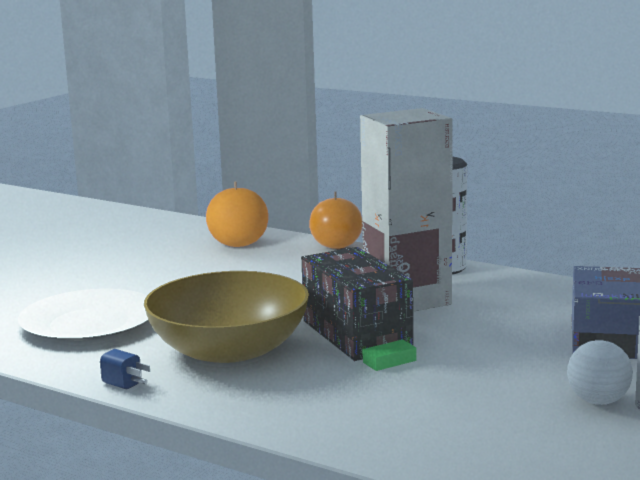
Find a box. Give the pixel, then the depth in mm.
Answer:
(410, 198), 1244 mm

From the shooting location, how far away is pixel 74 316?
1290 mm

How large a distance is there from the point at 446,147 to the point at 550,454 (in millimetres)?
396

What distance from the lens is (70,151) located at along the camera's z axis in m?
5.30

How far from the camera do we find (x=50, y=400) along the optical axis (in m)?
1.13

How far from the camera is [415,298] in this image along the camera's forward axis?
1279mm

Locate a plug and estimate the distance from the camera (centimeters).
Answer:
[122,369], 110.1 centimeters

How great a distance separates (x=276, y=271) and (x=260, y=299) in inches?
7.09

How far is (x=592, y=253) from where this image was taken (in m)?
3.69

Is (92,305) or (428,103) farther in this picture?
(428,103)

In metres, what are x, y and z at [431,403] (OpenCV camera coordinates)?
(0.101, 0.147, 1.062)

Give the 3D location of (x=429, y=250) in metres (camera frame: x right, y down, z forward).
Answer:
(0.118, 0.011, 1.270)

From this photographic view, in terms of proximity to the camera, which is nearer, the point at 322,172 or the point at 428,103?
the point at 322,172

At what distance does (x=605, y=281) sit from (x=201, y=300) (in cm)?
41.8

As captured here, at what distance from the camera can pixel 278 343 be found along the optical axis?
1151 mm

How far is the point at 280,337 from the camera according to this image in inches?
44.97

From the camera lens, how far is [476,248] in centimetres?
377.0

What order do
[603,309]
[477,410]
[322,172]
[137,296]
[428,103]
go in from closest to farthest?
[477,410]
[603,309]
[137,296]
[322,172]
[428,103]

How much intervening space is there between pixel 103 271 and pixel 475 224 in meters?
2.70
